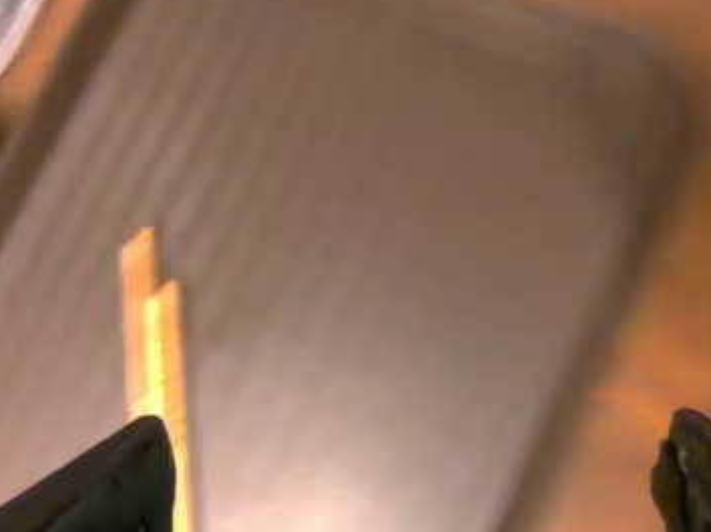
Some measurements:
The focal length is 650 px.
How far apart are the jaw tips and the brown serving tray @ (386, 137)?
Estimated at 22.0 cm.
